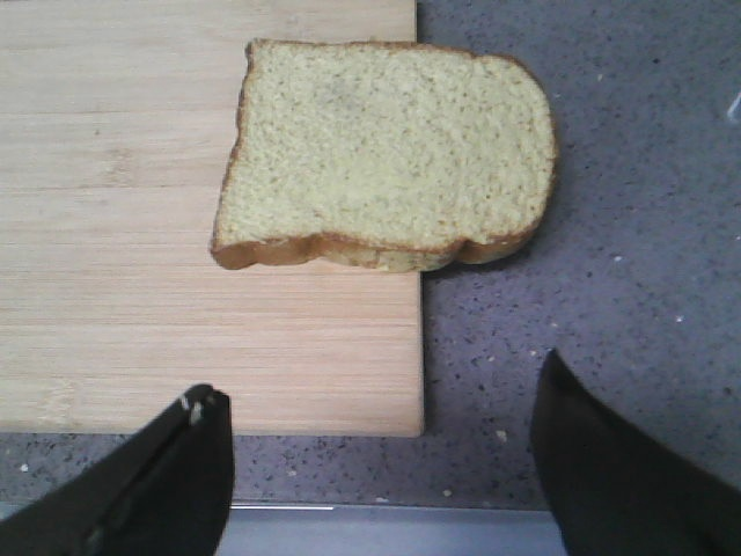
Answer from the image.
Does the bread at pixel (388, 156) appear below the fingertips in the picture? no
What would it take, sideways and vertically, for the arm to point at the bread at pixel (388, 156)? 5 millimeters right and 28 millimeters up
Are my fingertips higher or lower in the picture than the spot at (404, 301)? lower
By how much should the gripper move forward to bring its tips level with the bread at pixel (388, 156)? about 147 millimeters
